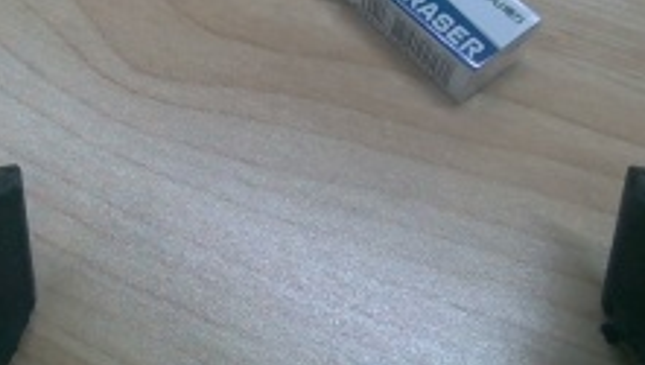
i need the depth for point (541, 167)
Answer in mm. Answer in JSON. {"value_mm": 114}
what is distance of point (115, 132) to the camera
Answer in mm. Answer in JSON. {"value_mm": 110}
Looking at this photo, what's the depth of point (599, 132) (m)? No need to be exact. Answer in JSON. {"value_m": 0.12}
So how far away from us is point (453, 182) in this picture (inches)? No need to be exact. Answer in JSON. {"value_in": 4}
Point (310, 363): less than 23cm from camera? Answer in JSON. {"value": true}
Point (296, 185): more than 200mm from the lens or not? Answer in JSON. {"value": false}
